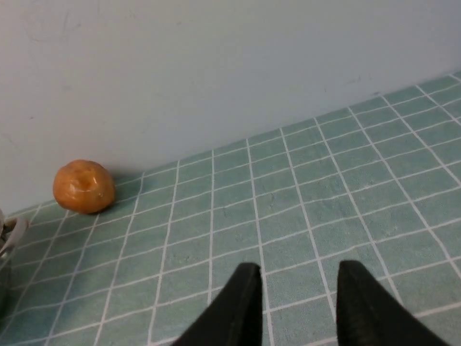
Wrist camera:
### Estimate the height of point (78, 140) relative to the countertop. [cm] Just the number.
6.7

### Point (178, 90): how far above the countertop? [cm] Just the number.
9.1

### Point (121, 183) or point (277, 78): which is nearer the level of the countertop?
point (121, 183)

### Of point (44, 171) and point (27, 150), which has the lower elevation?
point (44, 171)

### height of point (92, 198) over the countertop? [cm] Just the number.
2.9

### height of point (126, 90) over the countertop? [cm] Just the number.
11.1

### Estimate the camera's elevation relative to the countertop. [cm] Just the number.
25.8

